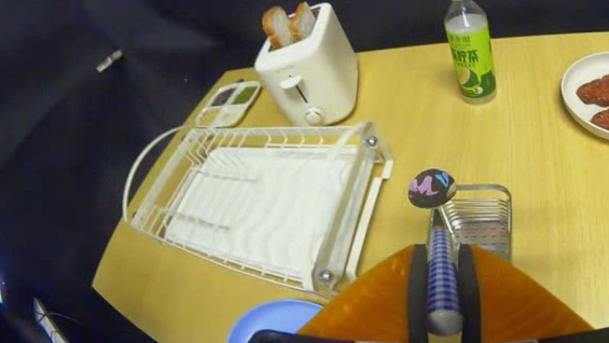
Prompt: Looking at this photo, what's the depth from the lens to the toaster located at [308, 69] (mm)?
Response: 510 mm

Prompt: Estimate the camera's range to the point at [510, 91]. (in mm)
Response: 455 mm

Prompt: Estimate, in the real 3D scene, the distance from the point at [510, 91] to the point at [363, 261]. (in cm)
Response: 36.1 cm

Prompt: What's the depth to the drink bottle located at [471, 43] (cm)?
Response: 38.9 cm

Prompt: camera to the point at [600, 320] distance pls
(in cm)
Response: 22.1 cm

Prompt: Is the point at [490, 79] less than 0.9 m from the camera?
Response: yes

